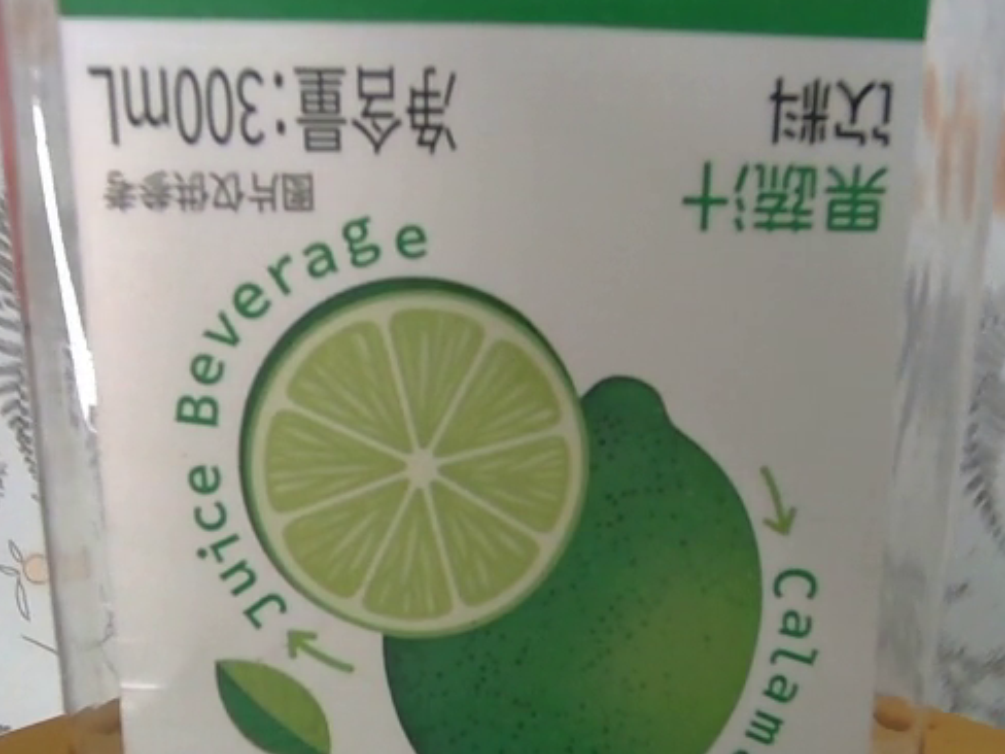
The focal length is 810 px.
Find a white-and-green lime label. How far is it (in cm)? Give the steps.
Position in the image: (495, 328)
Edge pixels: (101, 432), (890, 432)
Apparent size = 890 - 101 = 789 px
True size: about 5.1 cm
Depth = focal length * true size / apparent size = 810 * 5.1 / 789 = 5.2 cm
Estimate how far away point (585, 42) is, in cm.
4.8
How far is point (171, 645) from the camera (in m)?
0.053
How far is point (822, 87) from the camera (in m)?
0.049
